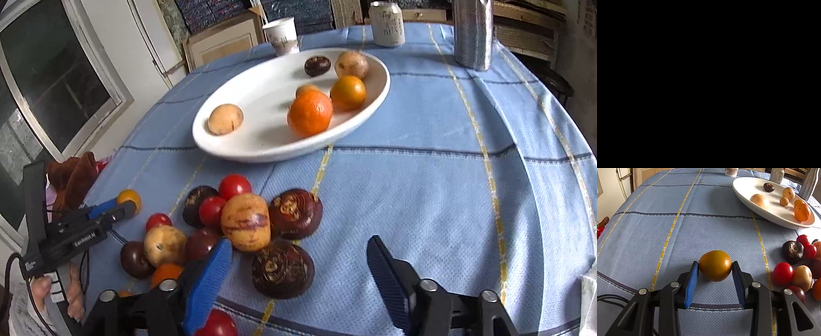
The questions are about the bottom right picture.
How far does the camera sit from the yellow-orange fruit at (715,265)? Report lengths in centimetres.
Approximately 10.8 cm.
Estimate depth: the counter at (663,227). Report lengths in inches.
Roughly 7.3 in.
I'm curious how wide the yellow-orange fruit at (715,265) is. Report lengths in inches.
1.4 in or so.
